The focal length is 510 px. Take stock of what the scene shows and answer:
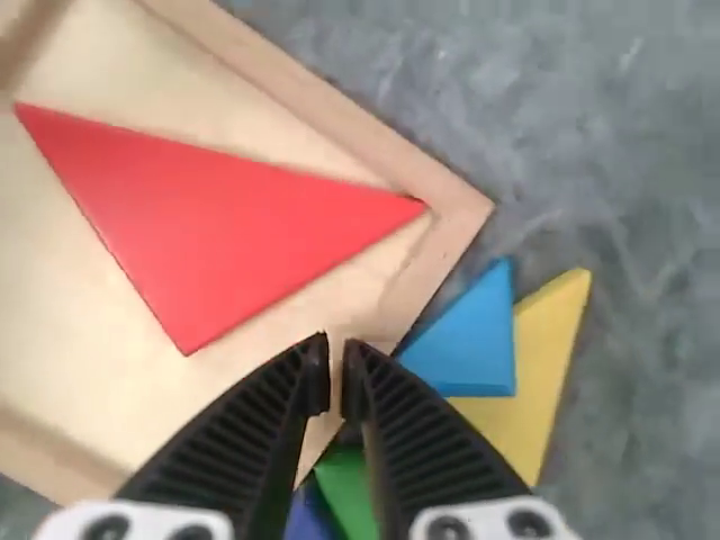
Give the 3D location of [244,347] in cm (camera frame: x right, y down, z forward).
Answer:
(-2.8, 2.1, 13.1)

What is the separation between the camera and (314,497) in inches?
5.15

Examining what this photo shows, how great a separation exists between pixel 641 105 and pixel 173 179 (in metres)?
0.119

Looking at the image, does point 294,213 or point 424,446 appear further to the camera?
point 294,213

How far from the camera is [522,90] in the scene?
0.425 ft

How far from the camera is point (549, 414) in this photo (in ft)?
0.431

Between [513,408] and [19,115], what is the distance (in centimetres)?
14.0

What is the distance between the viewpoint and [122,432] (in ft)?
0.440

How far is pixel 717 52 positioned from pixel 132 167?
0.150 m

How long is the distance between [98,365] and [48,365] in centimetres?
1.2

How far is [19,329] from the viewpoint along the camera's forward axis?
129 mm

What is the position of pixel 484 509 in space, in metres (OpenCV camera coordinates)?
(0.019, 0.035, 0.074)

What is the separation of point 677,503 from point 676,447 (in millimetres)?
18

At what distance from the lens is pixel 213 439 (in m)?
0.089

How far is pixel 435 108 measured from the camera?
129mm

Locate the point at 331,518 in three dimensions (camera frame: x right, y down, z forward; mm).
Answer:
(-6, 65, 132)

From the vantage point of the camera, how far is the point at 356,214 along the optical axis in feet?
0.406

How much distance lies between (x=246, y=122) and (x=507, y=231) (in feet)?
0.236

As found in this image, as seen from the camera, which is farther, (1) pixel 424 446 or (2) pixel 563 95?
(2) pixel 563 95

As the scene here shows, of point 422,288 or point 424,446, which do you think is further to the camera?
point 422,288

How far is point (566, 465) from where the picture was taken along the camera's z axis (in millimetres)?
143
